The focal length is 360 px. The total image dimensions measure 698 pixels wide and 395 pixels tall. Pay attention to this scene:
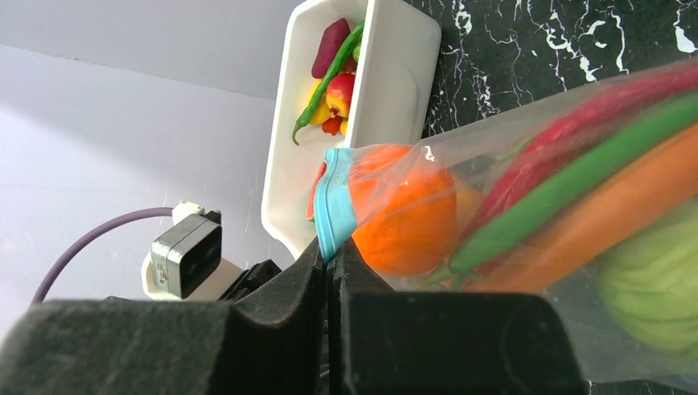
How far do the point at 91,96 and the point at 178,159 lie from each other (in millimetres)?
218

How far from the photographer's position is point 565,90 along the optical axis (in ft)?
1.200

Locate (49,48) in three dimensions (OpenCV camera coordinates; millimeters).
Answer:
(-641, -327, 755)

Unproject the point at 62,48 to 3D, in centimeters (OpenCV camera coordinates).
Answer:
(-61.7, -32.7, 75.8)

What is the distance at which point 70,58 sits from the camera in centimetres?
77.4

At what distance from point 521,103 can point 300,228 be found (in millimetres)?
434

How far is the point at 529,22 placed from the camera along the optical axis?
0.405 metres

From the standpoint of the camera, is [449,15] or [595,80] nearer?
[595,80]

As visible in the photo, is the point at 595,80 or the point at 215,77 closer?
the point at 595,80

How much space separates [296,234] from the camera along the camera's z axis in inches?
25.79

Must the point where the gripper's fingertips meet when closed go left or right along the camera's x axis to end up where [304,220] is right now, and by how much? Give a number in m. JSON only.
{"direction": "left", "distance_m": 0.082}

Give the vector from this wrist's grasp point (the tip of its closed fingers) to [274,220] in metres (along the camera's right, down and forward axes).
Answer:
(-0.142, 0.022, 0.565)

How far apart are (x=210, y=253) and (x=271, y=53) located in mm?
706

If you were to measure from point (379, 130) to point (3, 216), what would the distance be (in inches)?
27.88

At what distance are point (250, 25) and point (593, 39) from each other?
634mm

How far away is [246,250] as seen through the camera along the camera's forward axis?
858mm

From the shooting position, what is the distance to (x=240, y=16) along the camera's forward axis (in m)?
0.717

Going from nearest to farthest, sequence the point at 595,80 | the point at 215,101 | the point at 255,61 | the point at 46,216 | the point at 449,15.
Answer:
the point at 595,80, the point at 449,15, the point at 46,216, the point at 255,61, the point at 215,101

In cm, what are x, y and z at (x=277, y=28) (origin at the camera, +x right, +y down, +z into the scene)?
(-15.3, -36.8, 75.6)

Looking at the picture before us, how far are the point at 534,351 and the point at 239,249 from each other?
87.0 centimetres

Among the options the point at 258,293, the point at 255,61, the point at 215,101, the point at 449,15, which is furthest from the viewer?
the point at 215,101

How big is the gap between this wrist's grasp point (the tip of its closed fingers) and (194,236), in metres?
0.122

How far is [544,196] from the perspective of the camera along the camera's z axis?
0.208m

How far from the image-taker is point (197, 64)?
84.3 centimetres

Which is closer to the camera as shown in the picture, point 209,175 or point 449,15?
point 449,15

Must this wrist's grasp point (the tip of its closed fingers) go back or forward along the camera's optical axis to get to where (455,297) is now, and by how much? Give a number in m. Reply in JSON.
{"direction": "back", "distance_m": 0.114}

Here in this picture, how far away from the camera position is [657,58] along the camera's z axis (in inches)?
11.83
